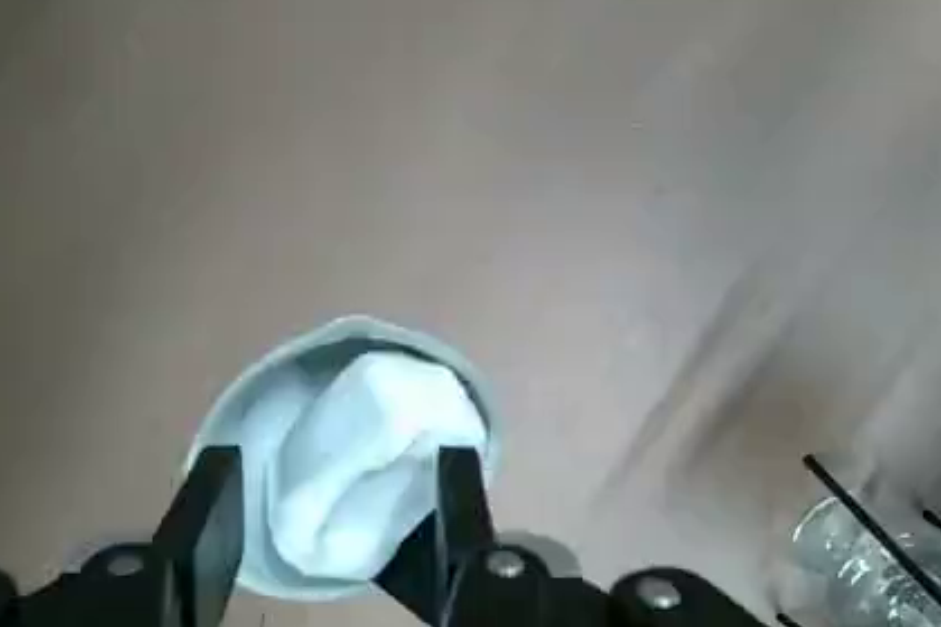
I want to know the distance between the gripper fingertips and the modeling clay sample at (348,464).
0.007 m
